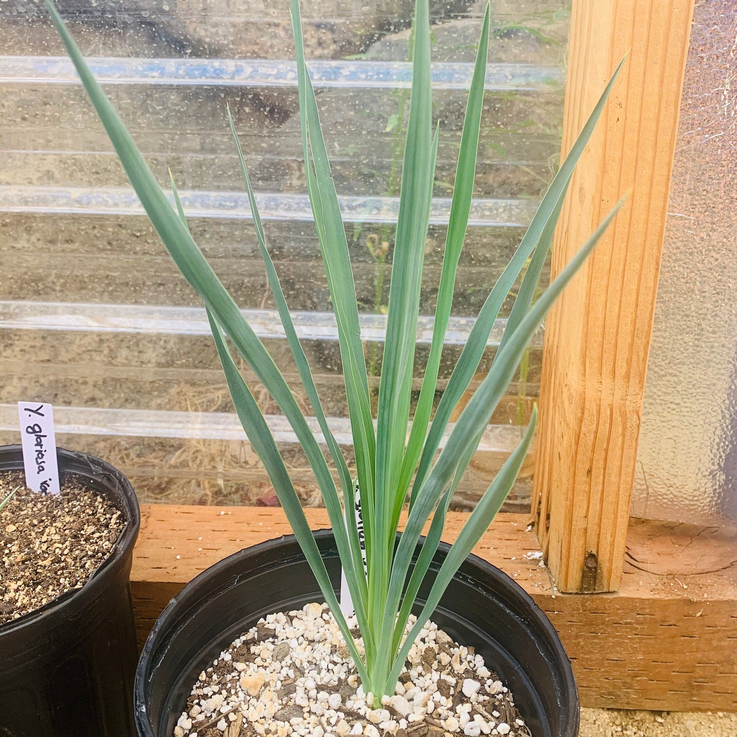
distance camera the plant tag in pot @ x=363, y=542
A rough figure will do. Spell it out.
forty-three centimetres
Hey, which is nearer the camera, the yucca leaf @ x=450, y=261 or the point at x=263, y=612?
the yucca leaf @ x=450, y=261
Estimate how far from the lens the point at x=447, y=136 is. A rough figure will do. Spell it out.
forty-eight centimetres
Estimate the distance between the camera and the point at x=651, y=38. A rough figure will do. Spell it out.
forty centimetres
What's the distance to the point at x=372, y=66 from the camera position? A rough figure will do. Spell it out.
forty-seven centimetres
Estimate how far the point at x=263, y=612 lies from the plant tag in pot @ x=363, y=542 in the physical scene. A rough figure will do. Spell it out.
five centimetres
